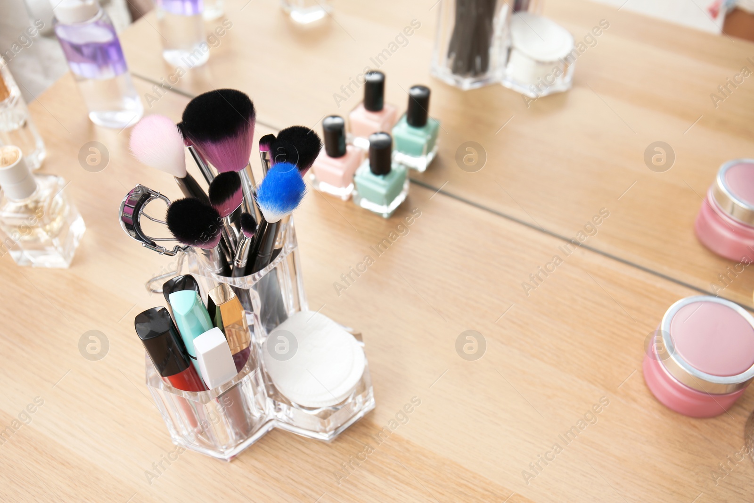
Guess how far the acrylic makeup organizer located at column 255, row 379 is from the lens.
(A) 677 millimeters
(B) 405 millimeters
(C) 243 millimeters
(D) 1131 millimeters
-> (A)
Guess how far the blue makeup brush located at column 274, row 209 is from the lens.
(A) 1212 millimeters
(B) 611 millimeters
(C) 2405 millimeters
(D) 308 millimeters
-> (B)
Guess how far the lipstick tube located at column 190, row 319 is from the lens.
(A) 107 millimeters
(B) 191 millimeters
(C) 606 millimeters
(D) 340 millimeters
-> (C)
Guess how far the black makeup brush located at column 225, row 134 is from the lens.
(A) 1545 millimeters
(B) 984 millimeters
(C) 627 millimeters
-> (C)
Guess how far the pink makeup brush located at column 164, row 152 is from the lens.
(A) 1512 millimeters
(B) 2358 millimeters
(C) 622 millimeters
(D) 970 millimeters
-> (C)
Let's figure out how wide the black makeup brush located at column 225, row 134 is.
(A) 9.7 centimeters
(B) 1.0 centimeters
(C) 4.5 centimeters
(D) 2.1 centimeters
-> (C)
